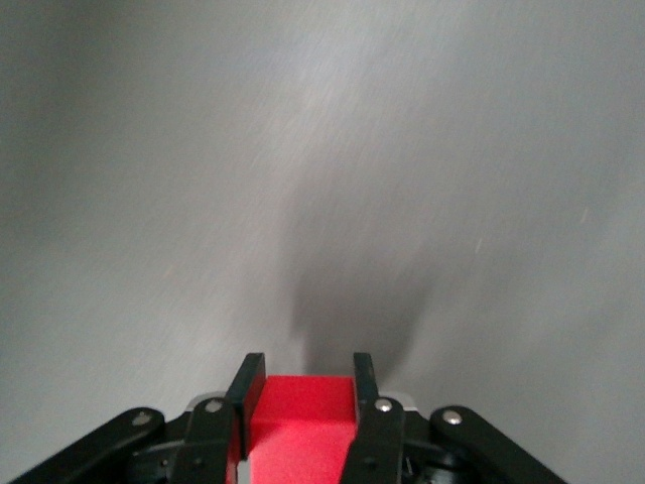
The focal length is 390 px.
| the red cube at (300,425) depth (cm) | 12.2 |
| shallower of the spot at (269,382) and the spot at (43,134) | spot at (269,382) |
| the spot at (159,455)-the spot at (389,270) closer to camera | spot at (159,455) |
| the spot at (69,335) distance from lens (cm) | 19.0 |
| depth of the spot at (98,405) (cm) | 19.2 |
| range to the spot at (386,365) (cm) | 18.5 |
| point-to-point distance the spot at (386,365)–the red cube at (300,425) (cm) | 7.3 |
